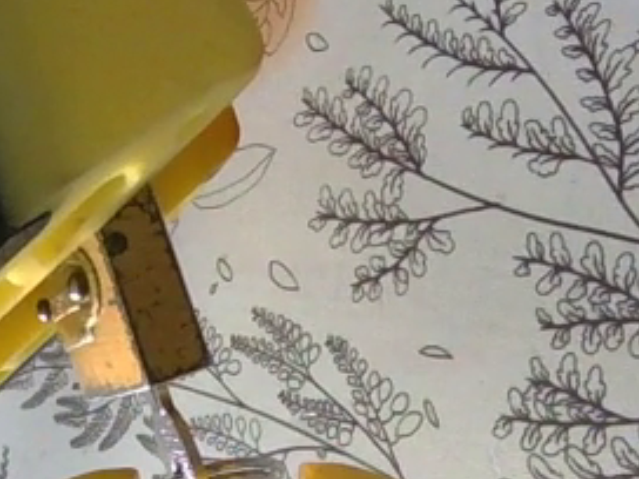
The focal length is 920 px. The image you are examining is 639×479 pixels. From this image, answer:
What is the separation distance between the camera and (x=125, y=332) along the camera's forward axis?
0.09m

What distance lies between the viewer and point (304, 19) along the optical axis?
0.476 ft

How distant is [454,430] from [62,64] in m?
0.07

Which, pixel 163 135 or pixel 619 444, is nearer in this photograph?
pixel 163 135

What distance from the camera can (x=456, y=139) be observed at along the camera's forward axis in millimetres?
126

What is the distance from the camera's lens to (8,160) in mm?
70

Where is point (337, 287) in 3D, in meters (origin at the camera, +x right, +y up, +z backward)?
(0.002, -0.007, -0.138)

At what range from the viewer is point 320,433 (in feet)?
0.46

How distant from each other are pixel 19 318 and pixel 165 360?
3.0cm

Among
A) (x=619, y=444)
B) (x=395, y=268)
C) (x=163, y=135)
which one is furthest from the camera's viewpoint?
(x=395, y=268)

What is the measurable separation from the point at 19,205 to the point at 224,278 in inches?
3.36

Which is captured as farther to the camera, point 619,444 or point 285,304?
point 285,304

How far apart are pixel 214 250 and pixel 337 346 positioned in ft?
0.10

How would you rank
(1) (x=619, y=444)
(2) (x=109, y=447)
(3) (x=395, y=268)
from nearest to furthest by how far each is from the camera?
(1) (x=619, y=444) → (3) (x=395, y=268) → (2) (x=109, y=447)

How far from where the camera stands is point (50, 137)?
7.2cm

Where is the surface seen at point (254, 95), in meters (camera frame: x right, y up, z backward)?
(-0.011, 0.024, -0.151)

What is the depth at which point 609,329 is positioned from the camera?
0.367ft

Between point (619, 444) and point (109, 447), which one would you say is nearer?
point (619, 444)

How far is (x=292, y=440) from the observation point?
0.14m

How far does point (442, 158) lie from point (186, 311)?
49mm

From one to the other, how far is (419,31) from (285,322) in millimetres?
49

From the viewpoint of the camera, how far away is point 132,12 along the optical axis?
0.08 m

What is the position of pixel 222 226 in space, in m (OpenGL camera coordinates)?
(-0.017, 0.002, -0.155)
